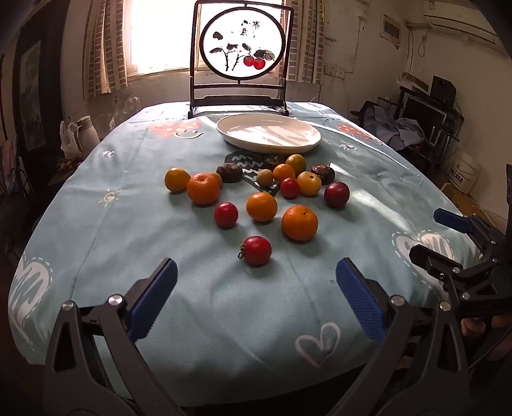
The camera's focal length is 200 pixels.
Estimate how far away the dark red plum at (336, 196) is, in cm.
30.0
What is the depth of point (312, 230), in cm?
22.2
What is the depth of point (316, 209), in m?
0.282
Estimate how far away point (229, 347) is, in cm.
12.5
